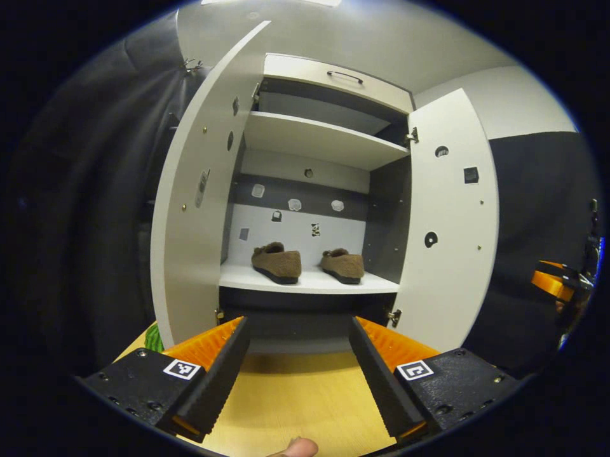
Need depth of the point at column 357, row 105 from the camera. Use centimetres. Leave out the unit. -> 51.7
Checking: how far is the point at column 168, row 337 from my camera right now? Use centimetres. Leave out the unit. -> 14.7
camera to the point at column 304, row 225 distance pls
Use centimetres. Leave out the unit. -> 68.7
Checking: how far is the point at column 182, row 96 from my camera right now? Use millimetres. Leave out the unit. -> 607
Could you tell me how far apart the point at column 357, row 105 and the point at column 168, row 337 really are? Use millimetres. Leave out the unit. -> 746
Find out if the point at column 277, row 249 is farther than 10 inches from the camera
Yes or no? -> Yes.
